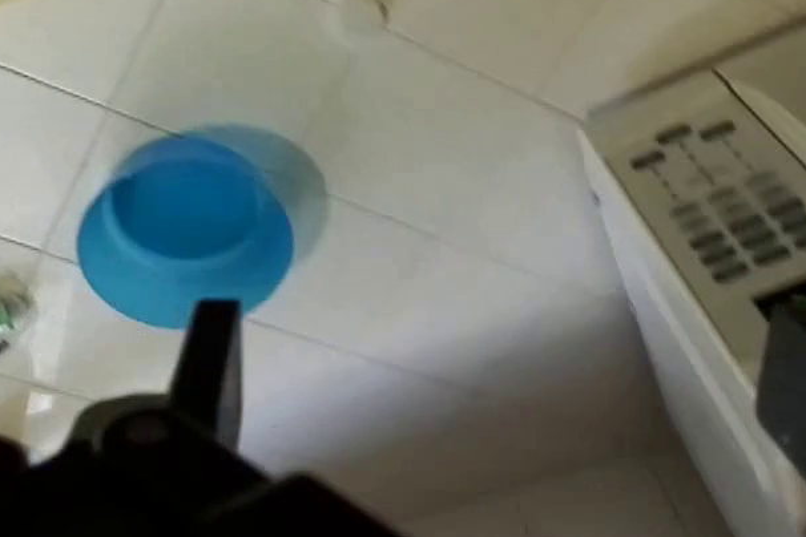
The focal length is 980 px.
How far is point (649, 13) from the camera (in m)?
0.547
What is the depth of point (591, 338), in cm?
69.4
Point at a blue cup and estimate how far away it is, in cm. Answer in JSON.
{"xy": [185, 237], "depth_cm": 59.0}
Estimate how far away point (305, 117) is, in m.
0.561
